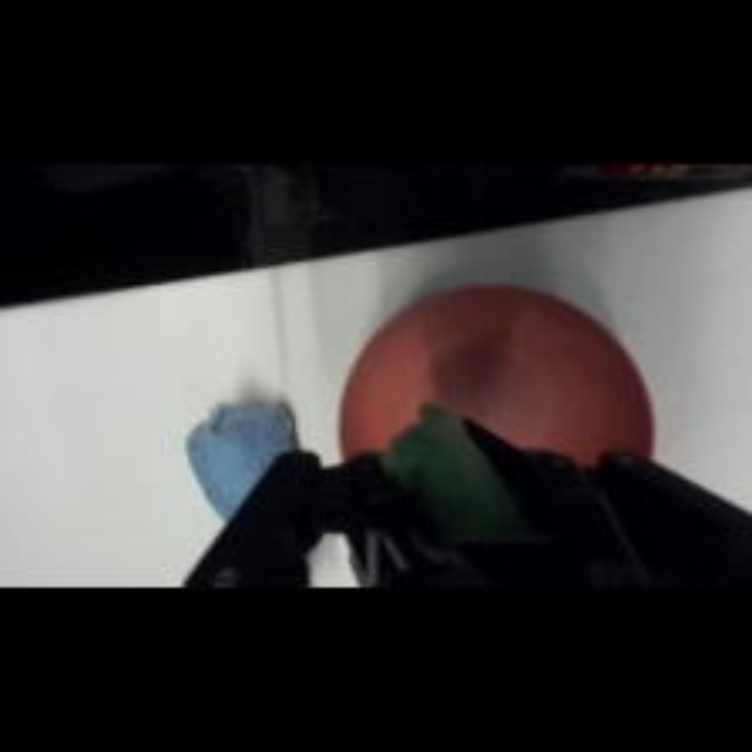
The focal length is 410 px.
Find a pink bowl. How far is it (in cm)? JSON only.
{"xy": [505, 370], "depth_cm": 27.6}
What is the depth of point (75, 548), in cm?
39.1
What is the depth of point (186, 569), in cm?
36.9
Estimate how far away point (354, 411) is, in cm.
26.4
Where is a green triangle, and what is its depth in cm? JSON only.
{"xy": [448, 475], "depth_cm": 12.3}
